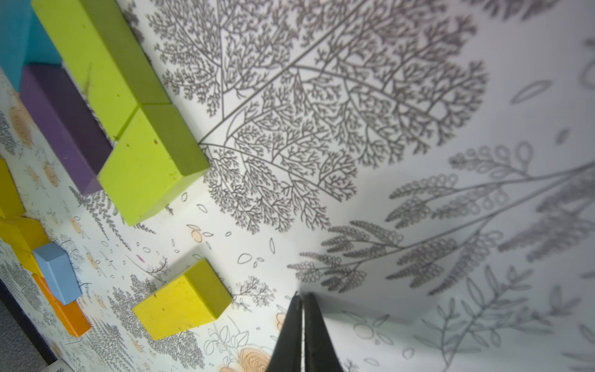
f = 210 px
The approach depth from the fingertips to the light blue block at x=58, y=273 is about 8.9 cm.
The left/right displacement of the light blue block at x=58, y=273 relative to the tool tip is 24.9 cm left.
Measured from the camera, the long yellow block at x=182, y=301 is 11.7 cm away.
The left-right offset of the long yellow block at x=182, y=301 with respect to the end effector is 6.7 cm left.
